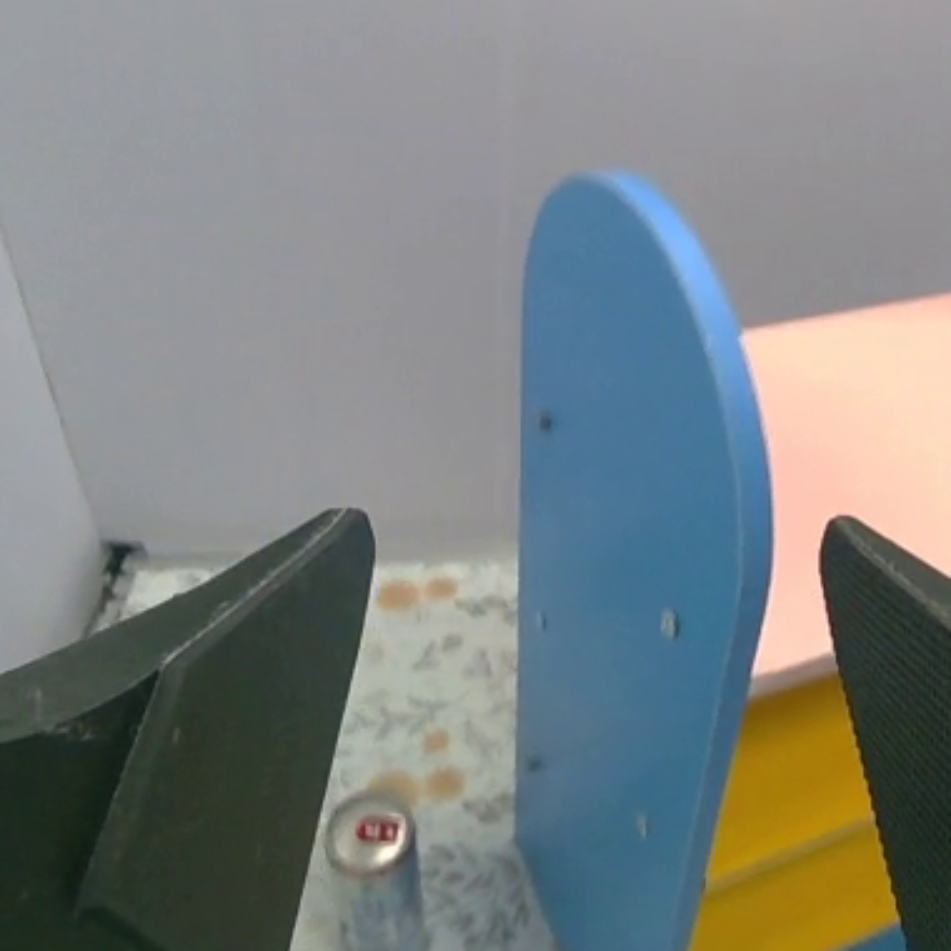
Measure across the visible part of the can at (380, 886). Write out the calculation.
Real span: about 5.1 cm
Edges: (333, 894), (420, 881)
Apparent span = sqrt((420 - 333)^2 + (894 - 881)^2) = 88 px
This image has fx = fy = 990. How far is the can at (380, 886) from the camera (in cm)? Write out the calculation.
Distance = focal length * real span / apparent span = 990 * 5.1 / 88 = 57.4 cm
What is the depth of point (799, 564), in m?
0.38
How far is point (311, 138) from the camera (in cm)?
72.6
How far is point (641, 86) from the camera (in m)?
0.73
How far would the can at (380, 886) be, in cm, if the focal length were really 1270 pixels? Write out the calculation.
Distance = focal length * real span / apparent span = 1270 * 5.1 / 88 = 73.6 cm
